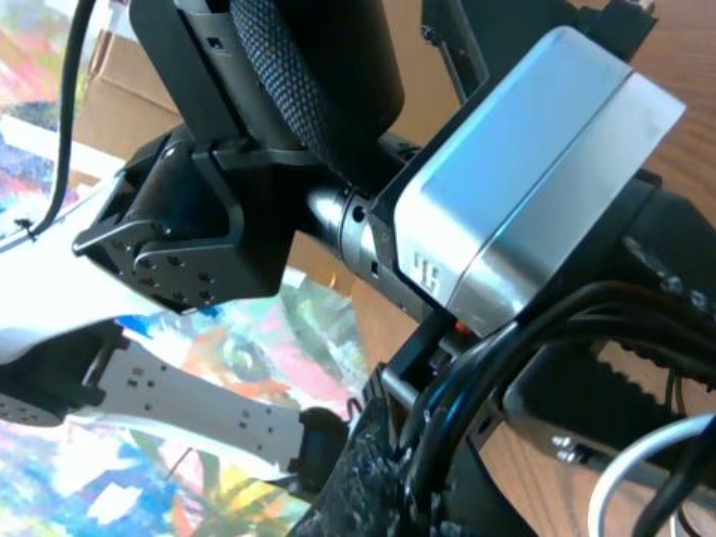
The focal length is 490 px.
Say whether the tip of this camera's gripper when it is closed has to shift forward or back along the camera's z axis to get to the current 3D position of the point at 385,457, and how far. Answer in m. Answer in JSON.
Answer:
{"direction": "back", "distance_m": 0.021}

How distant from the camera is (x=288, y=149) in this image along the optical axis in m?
0.161

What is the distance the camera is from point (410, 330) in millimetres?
728

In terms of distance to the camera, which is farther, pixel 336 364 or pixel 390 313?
pixel 336 364

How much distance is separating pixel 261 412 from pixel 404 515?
44.2cm

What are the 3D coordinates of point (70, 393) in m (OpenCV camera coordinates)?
(-0.209, 0.091, 0.368)

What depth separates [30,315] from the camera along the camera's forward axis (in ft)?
0.871

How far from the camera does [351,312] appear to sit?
44.94 inches

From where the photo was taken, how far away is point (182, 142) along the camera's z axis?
0.681 ft

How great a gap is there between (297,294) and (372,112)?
0.979 metres

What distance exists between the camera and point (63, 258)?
224 mm

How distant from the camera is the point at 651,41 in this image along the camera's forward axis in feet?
1.508

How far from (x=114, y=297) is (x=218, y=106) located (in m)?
0.120

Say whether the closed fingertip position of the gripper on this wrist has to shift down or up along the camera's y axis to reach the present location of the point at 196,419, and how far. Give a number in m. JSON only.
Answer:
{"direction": "down", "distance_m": 0.097}

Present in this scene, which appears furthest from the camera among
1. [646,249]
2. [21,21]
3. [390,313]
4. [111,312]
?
[21,21]

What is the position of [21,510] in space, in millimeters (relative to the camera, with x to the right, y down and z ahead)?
(-693, 502, 1053)

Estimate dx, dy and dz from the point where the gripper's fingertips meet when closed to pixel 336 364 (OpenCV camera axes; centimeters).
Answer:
(-5.7, 19.8, 108.4)

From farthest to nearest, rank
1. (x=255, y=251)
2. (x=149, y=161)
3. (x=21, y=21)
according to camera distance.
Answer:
(x=21, y=21), (x=149, y=161), (x=255, y=251)

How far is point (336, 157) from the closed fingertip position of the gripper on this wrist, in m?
0.090

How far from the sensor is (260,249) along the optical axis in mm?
193

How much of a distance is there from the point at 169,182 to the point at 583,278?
15.8cm

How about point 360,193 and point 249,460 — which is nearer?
point 360,193

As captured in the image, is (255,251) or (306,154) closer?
(306,154)

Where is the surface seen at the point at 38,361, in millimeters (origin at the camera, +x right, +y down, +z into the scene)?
(-222, 65, 353)

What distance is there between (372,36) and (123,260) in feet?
0.448

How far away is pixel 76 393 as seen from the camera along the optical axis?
0.372 meters

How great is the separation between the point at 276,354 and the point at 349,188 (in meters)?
1.018
